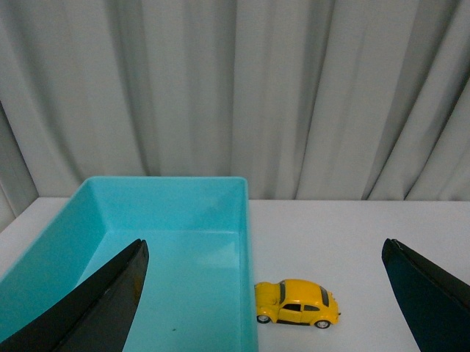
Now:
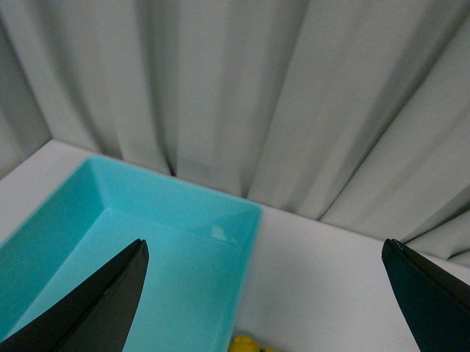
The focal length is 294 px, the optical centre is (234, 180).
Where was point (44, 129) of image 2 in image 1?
[32, 189]
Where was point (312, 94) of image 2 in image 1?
[256, 82]
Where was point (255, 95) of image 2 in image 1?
[215, 96]
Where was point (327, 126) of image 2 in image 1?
[274, 105]
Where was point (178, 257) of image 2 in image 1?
[184, 250]
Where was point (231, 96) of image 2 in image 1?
[197, 101]
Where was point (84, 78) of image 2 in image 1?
[70, 124]
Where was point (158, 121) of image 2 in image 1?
[140, 143]
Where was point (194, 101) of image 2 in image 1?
[169, 113]
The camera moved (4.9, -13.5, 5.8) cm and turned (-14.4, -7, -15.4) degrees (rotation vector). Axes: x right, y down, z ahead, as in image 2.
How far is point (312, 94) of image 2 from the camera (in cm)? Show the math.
Same point in image 1: (256, 82)
Lens distortion: small
With the camera's turn undone = (256, 82) rotated by (14.4, 7, 15.4) degrees = (338, 4)
Disparity in y = 4 - 94 = -90 px
Pixels from centre = 4 - 180 = -176 px
Depth = (focal length * move down - pixels from centre * move ahead) / disparity = (294 * (-13.5) - (-176) * 5.8) / (-90) = (-3969 - (-1020.8)) / (-90) = -2948.2 / (-90) = 32.8 cm
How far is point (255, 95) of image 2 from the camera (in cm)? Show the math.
Same point in image 1: (215, 96)
Lens distortion: small
With the camera's turn undone = (215, 96) rotated by (14.4, 7, 15.4) degrees = (287, 11)
Disparity in y = 11 - 95 = -84 px
Pixels from centre = 11 - 180 = -169 px
Depth = (focal length * move down - pixels from centre * move ahead) / disparity = (294 * (-13.5) - (-169) * 5.8) / (-84) = (-3969 - (-980.2)) / (-84) = -2988.8 / (-84) = 35.6 cm
